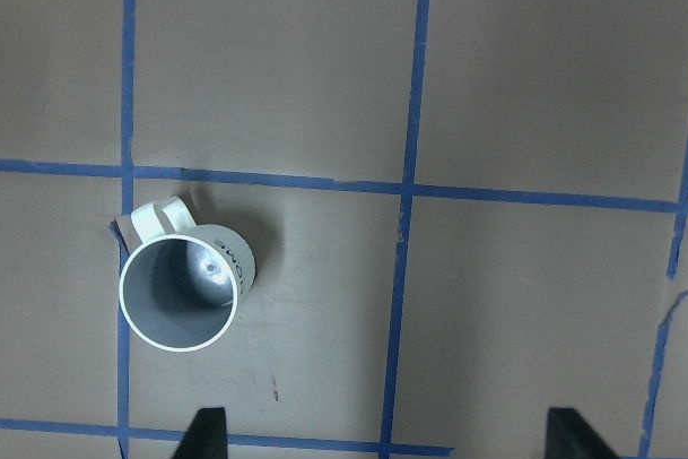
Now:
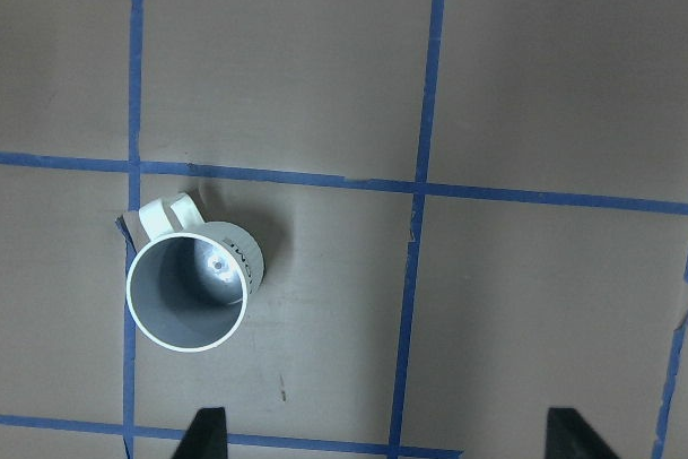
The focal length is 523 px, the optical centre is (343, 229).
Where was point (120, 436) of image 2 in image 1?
[114, 438]
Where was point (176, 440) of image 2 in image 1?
[171, 441]
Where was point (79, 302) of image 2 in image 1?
[73, 305]
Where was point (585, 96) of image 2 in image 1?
[567, 98]
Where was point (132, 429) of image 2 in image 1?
[127, 430]
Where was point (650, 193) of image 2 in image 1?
[632, 192]
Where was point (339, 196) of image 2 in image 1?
[328, 198]
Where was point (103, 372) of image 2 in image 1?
[97, 374]
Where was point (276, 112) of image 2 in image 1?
[265, 116]
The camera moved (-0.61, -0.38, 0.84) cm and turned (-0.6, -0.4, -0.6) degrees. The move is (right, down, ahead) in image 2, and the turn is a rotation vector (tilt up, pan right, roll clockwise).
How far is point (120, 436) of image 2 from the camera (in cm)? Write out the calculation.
Match in image 1: (114, 438)
Lens distortion: small
Without the rotation = (114, 438) rotated by (0.6, 0.4, 0.6) degrees = (117, 429)
Disparity in y = 429 - 436 = -7 px, too small to triangulate
Estimated depth ≈ 47.3 cm
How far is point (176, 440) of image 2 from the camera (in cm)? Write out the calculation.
Match in image 1: (171, 441)
Lens distortion: small
Without the rotation = (171, 441) rotated by (0.6, 0.4, 0.6) degrees = (174, 432)
Disparity in y = 432 - 440 = -8 px, too small to triangulate
Estimated depth ≈ 47.3 cm
